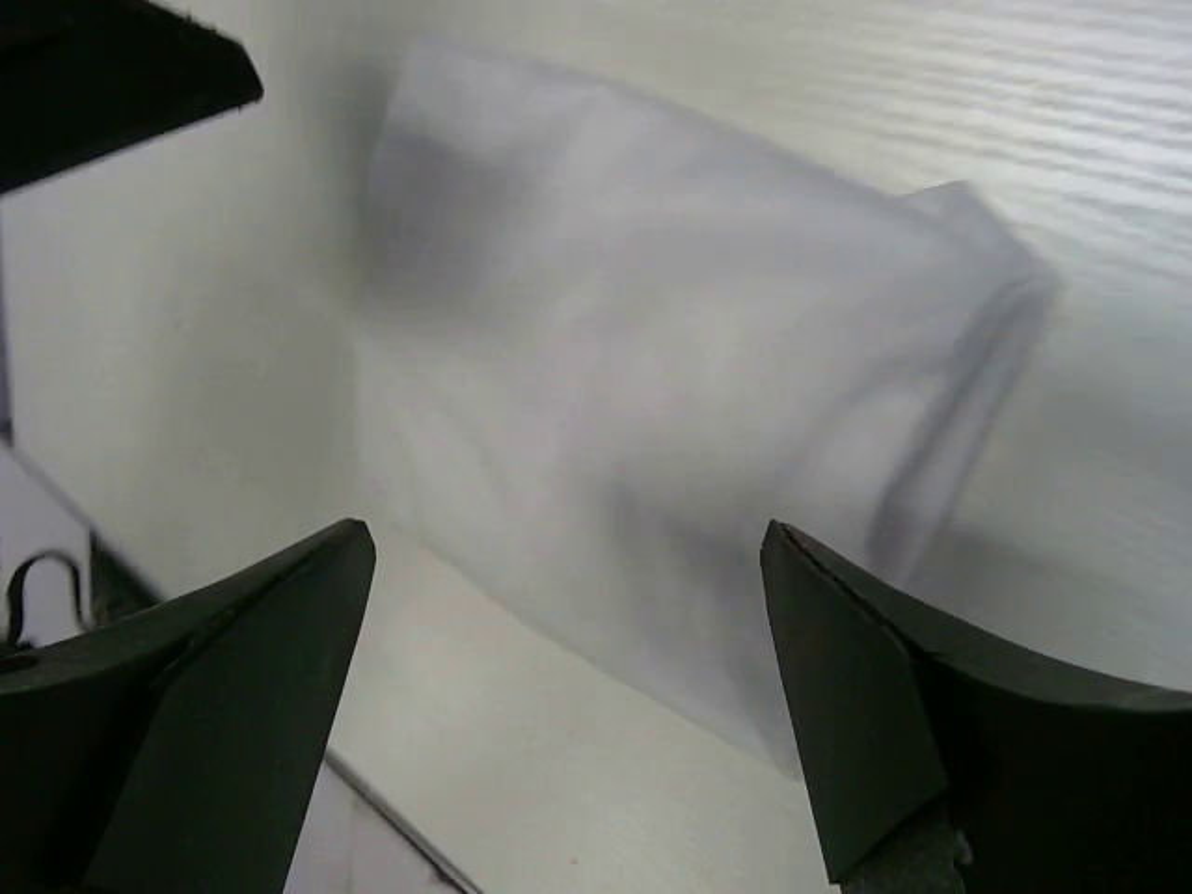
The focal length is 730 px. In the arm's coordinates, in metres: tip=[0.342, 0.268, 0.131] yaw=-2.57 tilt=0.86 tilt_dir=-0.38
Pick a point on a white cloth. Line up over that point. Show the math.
White cloth: at (656, 339)
Going straight down, the gripper lands at: (771, 448)
Gap right in the image ≈ -0.044 m
Gap up in the image ≈ 0.034 m
Image right, in the arm's axes = (cos(yaw), sin(yaw)) = (cos(-2.57), sin(-2.57)) = (-0.841, -0.541)
Image up, in the arm's axes = (-sin(yaw), cos(yaw)) = (0.541, -0.841)
Move = gap right × image right + gap up × image up = -0.044 × (-0.841, -0.541) + 0.034 × (0.541, -0.841) = (0.055, -0.005) m
Target = tip + move = (0.342, 0.268) + (0.055, -0.005) = (0.397, 0.263) m
Length of the move = √(0.055² + (-0.005)²) = 0.055 m
Lined up before the move (within 0.02 m)? 0.055 ≥ 0.02, so no
